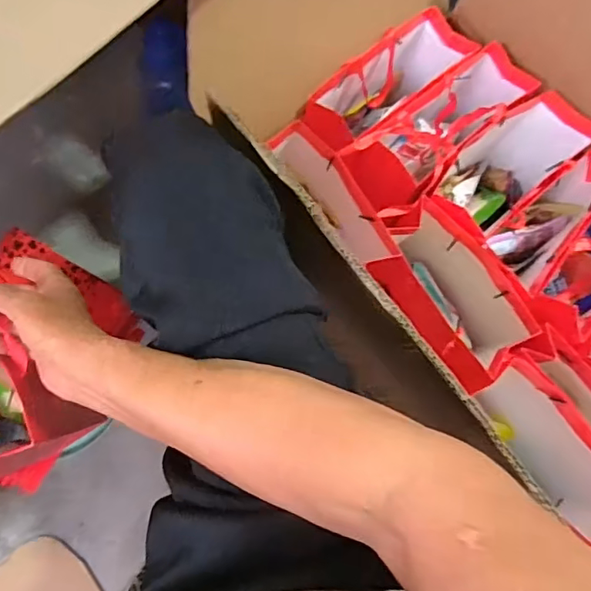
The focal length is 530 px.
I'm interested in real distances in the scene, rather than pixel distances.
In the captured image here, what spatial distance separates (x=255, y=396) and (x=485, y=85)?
21.73 inches

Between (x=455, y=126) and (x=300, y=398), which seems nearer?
(x=300, y=398)

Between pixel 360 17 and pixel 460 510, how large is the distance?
0.784 metres

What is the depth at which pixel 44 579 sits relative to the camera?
68.9 cm

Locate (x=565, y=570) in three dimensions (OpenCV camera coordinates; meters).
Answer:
(0.098, 0.103, 0.204)

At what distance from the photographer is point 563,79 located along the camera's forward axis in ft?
2.182

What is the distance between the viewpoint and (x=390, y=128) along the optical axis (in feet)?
2.014

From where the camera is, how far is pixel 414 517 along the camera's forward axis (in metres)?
0.249

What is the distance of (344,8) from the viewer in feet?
2.692

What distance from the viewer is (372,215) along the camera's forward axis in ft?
1.942

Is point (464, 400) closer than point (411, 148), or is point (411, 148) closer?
point (464, 400)

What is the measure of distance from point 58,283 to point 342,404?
24.0 centimetres

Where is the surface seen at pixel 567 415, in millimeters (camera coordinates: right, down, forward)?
(272, 125, 570)

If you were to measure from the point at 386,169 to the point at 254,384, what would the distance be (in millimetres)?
372

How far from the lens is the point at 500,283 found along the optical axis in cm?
59.6

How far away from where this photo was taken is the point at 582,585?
197mm

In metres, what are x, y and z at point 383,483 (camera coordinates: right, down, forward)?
(0.042, 0.094, 0.264)

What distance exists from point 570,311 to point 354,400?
0.379 m

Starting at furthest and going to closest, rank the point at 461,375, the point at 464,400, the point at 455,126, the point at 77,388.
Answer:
the point at 455,126
the point at 461,375
the point at 464,400
the point at 77,388

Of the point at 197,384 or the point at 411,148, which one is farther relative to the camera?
the point at 411,148

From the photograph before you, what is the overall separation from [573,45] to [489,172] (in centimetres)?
18.2

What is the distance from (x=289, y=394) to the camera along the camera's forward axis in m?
0.304

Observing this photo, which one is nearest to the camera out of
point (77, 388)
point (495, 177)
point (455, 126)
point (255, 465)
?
point (255, 465)
